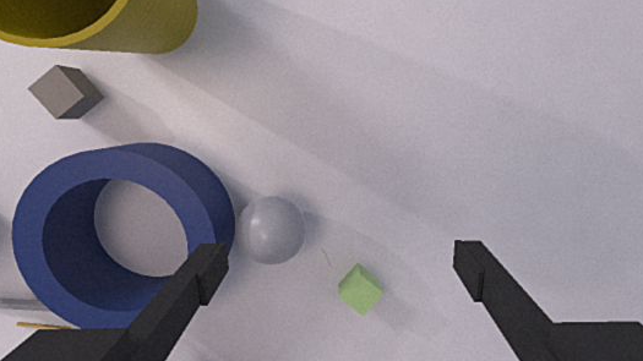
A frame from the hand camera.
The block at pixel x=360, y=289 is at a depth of 9.8 inches.
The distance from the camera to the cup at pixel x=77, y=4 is 8.5 inches.
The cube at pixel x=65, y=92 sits 9.0 inches from the camera.
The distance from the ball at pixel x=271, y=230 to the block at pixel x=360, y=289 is 2.9 inches.
